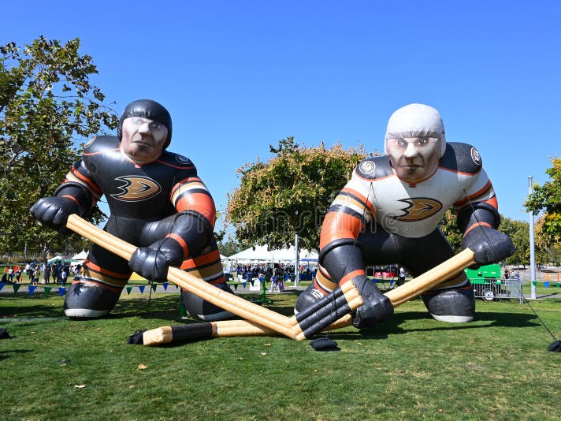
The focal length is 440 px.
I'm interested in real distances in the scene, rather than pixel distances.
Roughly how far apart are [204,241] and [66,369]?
2.61 metres

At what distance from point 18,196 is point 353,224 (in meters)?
7.14

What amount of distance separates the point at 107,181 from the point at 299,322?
13.1 feet

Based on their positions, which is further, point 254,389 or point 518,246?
point 518,246

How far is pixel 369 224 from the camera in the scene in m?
7.49

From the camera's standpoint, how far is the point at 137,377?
14.7 ft

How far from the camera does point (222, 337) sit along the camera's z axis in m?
6.46

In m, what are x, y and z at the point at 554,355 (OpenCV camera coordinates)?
(3.38, 1.79, 5.38)

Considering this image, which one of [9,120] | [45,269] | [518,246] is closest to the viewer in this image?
[9,120]

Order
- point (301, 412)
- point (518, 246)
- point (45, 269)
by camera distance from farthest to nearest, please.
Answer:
point (518, 246), point (45, 269), point (301, 412)

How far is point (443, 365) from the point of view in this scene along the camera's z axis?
193 inches

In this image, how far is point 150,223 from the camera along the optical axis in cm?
758

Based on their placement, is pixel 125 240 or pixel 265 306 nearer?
pixel 125 240

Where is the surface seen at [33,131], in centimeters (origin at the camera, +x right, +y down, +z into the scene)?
(-516, -166, 938)

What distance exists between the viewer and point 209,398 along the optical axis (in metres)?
3.83

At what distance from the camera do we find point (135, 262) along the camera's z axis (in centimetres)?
616

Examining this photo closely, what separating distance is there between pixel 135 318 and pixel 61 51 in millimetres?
6234

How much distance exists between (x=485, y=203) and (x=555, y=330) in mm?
2363

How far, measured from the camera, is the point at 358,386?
4.12 metres

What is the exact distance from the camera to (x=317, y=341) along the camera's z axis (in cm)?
569

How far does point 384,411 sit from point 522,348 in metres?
3.28

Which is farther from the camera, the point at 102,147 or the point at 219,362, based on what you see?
the point at 102,147

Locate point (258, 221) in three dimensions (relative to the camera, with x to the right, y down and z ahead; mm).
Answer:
(-729, 388, 15031)
